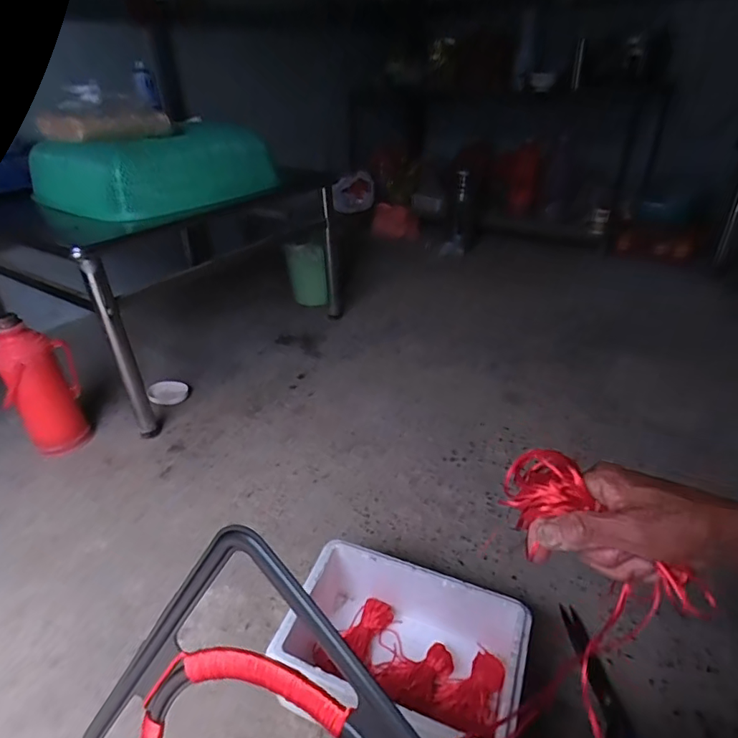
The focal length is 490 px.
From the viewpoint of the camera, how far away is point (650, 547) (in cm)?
31.0

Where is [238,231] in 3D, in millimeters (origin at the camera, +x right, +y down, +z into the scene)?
(-543, -573, 2039)

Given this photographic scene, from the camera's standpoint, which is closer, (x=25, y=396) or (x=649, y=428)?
(x=25, y=396)

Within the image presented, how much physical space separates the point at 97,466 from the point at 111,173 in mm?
751

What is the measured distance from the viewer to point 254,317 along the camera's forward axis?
187.6 centimetres

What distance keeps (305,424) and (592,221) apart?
1715mm

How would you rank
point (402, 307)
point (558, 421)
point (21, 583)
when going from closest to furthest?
point (21, 583), point (558, 421), point (402, 307)

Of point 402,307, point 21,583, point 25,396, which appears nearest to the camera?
point 21,583

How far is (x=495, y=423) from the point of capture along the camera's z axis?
136.8 centimetres

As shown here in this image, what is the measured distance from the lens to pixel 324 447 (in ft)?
4.303

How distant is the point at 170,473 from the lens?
4.020 feet

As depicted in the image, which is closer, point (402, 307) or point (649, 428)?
point (649, 428)

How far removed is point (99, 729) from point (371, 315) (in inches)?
62.63

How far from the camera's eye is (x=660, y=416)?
1.495 meters

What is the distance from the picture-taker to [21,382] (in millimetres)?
1169

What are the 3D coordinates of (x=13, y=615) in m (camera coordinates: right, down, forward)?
(-0.663, 0.461, 0.911)

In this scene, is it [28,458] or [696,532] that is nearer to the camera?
[696,532]

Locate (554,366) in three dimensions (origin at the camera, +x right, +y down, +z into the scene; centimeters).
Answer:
(63.3, -0.9, 166.8)

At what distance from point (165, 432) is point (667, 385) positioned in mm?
1542

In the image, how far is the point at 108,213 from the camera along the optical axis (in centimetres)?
130.6

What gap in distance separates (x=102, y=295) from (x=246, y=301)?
77.3 centimetres

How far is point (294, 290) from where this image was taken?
6.774 ft

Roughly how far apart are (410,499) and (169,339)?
4.252 feet
